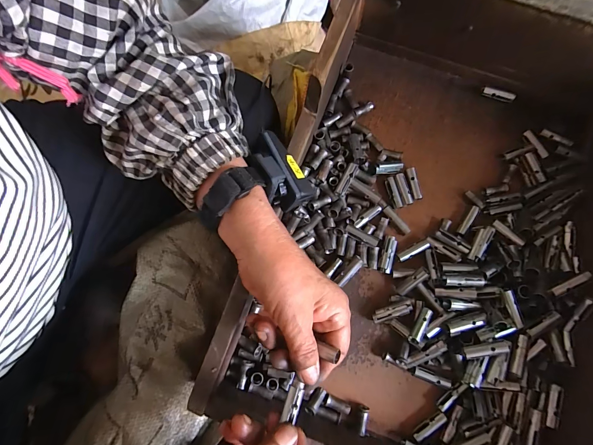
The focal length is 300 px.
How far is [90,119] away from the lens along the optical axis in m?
0.252

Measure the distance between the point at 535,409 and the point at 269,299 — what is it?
0.268 m

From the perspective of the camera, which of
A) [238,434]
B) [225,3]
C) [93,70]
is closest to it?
[238,434]

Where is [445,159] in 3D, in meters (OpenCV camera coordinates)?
(0.175, -0.074, 0.358)

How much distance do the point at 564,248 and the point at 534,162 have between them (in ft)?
0.335

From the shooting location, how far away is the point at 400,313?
30.6 cm

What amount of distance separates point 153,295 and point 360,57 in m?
0.389

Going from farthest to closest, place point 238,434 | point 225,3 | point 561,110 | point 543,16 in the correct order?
1. point 225,3
2. point 561,110
3. point 543,16
4. point 238,434

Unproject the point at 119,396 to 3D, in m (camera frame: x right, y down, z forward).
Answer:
(-0.178, 0.174, 0.302)

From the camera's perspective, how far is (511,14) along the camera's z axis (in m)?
0.288

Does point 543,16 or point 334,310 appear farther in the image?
point 543,16

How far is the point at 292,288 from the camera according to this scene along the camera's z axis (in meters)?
0.215

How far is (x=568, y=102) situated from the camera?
0.352m

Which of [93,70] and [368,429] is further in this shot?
[368,429]

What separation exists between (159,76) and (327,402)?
328 millimetres

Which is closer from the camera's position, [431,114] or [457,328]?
[457,328]

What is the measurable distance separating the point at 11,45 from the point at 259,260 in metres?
0.215

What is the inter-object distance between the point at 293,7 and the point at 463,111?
0.399 meters

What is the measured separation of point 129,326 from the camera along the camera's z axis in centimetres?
32.7

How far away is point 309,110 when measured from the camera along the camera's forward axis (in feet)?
1.024

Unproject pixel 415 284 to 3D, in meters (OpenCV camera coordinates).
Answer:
(0.123, 0.065, 0.313)

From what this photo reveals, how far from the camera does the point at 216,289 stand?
33.2cm

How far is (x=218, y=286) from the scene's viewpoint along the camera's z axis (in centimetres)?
33.3
